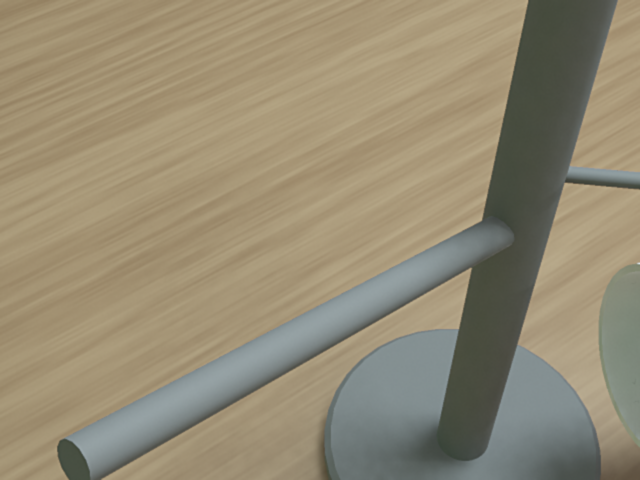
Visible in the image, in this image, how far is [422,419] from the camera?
0.497 m

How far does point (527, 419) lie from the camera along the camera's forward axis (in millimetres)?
498

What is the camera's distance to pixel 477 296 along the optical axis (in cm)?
39.4

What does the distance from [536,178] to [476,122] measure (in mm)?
327

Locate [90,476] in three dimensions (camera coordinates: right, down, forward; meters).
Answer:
(-0.052, 0.054, 0.232)

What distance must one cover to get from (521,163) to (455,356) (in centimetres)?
12.6

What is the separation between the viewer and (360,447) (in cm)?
48.6

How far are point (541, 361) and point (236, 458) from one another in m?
0.162

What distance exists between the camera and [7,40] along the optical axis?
702mm

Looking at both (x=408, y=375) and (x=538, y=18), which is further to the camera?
(x=408, y=375)

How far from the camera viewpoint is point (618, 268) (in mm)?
580

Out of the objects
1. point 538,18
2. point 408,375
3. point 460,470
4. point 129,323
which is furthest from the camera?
point 129,323

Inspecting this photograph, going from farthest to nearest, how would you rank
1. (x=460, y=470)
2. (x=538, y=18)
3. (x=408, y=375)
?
(x=408, y=375), (x=460, y=470), (x=538, y=18)

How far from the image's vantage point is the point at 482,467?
480 mm

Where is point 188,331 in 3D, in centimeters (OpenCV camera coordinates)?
(-7.1, 4.9, 54.5)

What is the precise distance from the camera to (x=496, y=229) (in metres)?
0.353

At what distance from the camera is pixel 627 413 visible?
411 mm

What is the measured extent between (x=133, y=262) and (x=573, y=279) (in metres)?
0.249

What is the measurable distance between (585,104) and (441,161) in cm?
31.5

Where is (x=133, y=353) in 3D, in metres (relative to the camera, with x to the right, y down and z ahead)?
(-0.098, 0.060, 0.535)

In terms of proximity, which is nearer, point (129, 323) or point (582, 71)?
point (582, 71)

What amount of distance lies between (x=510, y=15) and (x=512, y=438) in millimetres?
356
